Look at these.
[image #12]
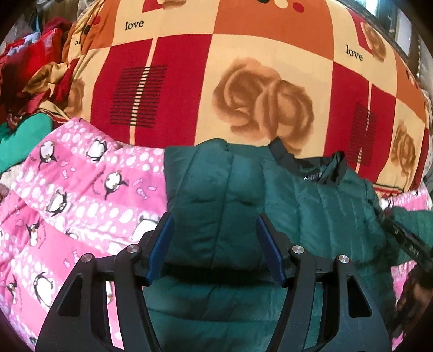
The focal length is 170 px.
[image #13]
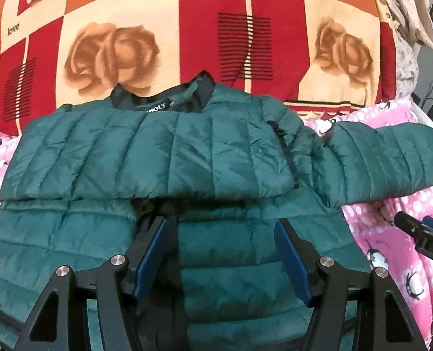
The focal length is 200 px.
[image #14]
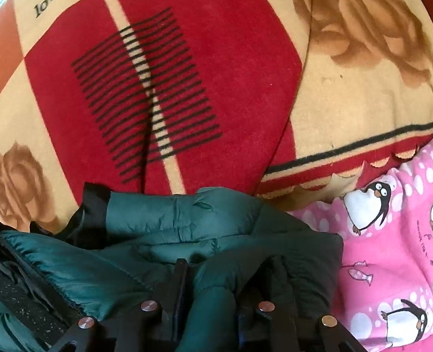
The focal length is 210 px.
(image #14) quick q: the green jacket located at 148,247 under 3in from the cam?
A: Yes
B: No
B: No
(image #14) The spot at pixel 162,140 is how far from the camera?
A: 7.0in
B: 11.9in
A: 7.0in
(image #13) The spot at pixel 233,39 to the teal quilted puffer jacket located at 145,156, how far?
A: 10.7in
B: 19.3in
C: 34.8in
A: 10.7in
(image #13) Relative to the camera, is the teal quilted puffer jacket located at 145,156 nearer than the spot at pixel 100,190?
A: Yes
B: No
B: No
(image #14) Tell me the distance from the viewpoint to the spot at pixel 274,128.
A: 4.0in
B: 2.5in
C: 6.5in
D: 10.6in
C: 6.5in
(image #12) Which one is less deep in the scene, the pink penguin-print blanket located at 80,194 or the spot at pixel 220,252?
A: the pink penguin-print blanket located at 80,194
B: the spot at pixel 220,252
B: the spot at pixel 220,252
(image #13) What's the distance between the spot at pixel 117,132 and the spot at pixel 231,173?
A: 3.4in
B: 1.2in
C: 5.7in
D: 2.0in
C: 5.7in
